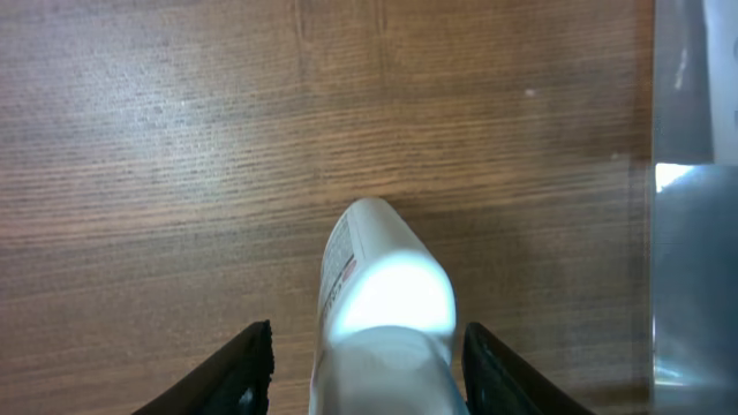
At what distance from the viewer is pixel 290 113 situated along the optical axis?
0.169m

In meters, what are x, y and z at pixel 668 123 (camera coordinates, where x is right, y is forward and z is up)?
(0.137, 0.170, 0.039)

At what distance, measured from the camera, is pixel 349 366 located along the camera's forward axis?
7.6 cm

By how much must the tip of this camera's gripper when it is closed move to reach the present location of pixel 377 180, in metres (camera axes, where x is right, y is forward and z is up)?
(0.005, 0.079, 0.047)

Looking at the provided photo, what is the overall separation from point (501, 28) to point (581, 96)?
4.8 cm

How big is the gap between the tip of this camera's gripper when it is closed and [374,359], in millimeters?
19

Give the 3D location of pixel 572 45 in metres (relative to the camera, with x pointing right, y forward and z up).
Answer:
(0.090, 0.165, 0.072)

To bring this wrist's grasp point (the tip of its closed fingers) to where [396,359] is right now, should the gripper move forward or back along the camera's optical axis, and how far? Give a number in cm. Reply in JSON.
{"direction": "back", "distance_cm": 1.8}

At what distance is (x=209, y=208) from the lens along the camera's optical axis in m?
0.176

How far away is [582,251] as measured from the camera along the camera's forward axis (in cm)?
18.0

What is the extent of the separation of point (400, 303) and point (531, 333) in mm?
133

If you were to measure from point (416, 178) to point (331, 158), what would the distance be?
0.040m

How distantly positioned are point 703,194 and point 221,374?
21.8cm

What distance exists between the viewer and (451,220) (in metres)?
0.178

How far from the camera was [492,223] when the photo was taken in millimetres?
178

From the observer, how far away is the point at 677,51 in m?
0.164

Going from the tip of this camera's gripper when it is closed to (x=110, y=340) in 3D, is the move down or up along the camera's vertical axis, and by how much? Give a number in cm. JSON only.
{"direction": "down", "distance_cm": 3.3}

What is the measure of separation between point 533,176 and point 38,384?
0.879 ft

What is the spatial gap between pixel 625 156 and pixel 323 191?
0.142m

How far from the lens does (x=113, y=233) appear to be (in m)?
0.178

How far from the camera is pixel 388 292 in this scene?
0.085 meters

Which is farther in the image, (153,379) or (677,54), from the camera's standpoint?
(153,379)

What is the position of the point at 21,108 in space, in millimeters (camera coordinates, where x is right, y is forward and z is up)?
(-158, 169, 45)
